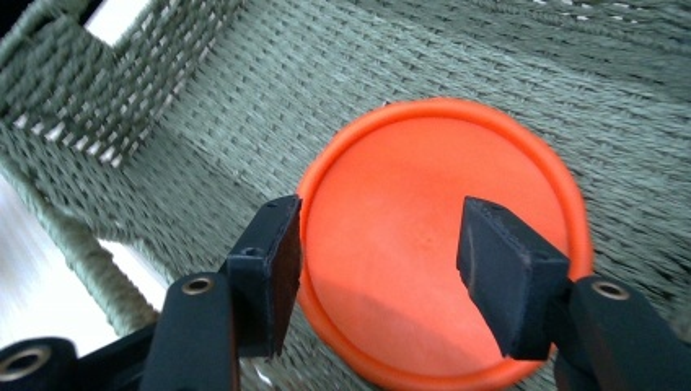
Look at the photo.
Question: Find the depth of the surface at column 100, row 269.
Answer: 14 cm

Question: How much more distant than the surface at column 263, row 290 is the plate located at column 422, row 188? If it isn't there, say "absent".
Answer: 10 cm

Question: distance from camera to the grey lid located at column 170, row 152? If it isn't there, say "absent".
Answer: absent

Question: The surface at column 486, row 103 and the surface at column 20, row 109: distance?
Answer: 31 cm

